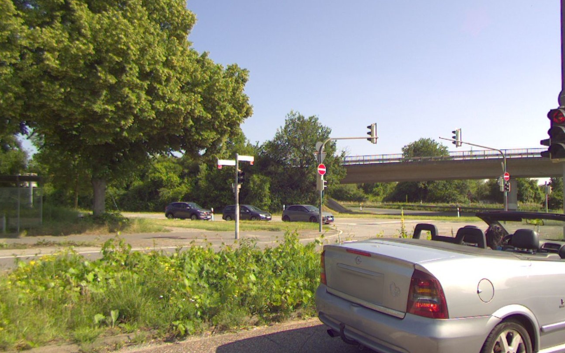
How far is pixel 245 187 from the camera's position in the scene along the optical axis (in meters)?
50.3

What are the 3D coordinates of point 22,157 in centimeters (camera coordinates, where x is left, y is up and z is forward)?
(1975, 134, 3362)

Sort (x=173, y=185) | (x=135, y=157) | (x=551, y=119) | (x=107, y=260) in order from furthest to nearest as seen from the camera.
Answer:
(x=173, y=185)
(x=135, y=157)
(x=551, y=119)
(x=107, y=260)

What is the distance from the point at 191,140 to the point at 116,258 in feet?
60.3

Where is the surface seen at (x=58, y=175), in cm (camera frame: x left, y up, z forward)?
(1661, 5, 3272)

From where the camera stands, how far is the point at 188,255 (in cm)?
594

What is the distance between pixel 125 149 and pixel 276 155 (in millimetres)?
29332

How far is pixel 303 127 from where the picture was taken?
4964 centimetres

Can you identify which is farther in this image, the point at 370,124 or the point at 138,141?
the point at 370,124

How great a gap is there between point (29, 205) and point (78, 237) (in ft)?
37.9

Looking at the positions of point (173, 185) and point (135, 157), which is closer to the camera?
point (135, 157)

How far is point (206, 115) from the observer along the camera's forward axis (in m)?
20.7

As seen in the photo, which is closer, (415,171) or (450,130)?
(450,130)

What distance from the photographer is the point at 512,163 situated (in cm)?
5483

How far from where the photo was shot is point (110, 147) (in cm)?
2247

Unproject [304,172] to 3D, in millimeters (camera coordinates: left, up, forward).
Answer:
(-3019, 585, 58873)

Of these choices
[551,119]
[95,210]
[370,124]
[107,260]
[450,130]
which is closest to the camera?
[107,260]

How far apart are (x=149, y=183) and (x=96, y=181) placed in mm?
35327

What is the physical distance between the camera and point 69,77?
1836 cm

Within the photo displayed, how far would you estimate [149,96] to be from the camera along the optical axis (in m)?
19.4

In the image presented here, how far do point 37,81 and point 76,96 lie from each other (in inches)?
83.3

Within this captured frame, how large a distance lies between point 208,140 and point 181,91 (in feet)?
12.3

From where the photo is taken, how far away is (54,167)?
3257 cm
